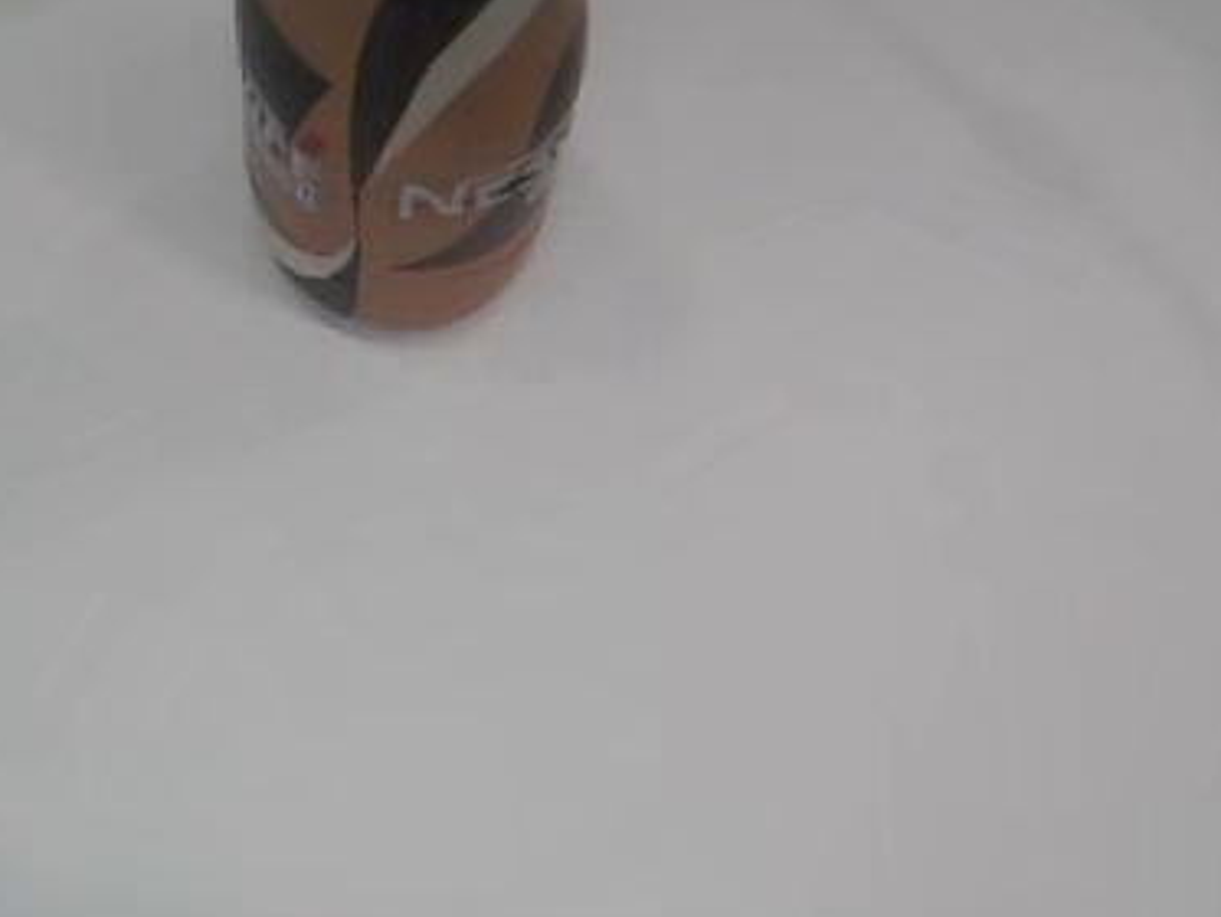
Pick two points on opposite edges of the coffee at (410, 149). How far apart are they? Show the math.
Actual size ≈ 5.6 cm
Opposite edges: (243, 149), (561, 149)
Size in the image = 561 - 243 = 318 px
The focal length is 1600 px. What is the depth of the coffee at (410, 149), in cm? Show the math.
Depth = focal length * actual size / size in the image = 1600 * 5.6 / 318 = 28.2 cm
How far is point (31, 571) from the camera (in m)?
0.31
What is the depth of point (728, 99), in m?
0.35
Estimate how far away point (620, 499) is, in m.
0.33
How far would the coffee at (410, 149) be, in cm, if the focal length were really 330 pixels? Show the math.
Depth = focal length * actual size / size in the image = 330 * 5.6 / 318 = 5.8 cm
